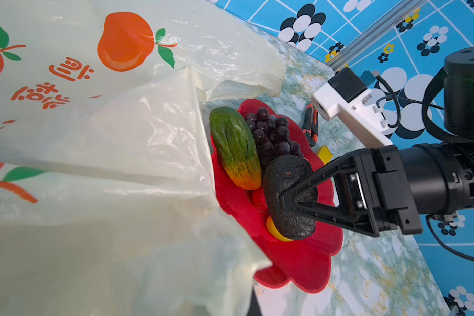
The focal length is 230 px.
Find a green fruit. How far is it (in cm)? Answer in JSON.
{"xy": [230, 130], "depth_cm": 27.6}
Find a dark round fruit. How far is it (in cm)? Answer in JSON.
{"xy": [262, 113], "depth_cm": 33.9}
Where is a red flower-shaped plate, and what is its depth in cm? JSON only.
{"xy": [301, 258], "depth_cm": 31.1}
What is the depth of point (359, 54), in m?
0.821
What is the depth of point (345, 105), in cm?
23.3
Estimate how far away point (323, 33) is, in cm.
76.3
